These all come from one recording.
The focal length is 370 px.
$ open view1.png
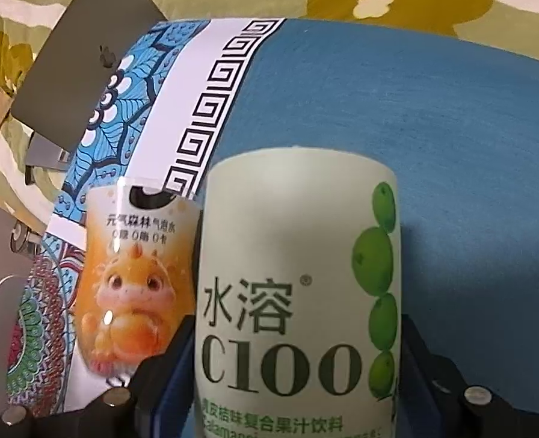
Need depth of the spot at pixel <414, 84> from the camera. The distance from the camera to the spot at pixel <414, 84> is 17.1cm.
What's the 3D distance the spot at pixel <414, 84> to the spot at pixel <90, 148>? Straight-line distance, the spot at pixel <414, 84> to the spot at pixel <90, 148>: 22.7cm.
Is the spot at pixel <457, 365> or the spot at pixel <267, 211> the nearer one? In the comparison between the spot at pixel <457, 365> and the spot at pixel <267, 211>, the closer to the camera is the spot at pixel <267, 211>.
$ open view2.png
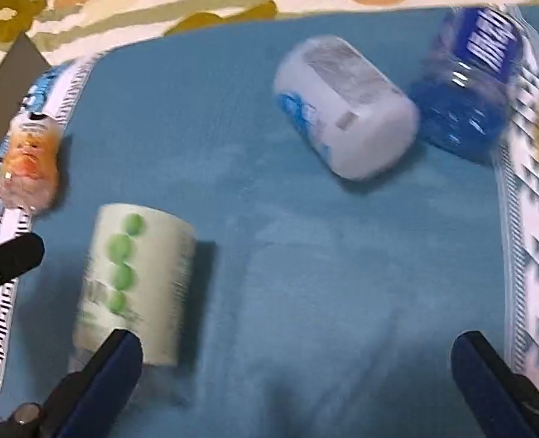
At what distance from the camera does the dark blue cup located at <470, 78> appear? In camera coordinates, the dark blue cup located at <470, 78> has a depth of 17.1cm.
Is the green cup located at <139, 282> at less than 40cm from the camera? yep
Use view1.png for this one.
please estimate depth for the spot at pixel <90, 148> The camera is separated from the spot at pixel <90, 148> by 25.5cm.
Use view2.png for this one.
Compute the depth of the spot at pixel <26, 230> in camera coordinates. The camera is separated from the spot at pixel <26, 230> by 31.4cm.
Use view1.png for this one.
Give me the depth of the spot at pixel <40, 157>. The camera is separated from the spot at pixel <40, 157> by 56.5cm.
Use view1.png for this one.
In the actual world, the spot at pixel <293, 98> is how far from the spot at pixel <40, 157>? Measured point to point, the spot at pixel <293, 98> and the spot at pixel <40, 157> are 56.3cm apart.
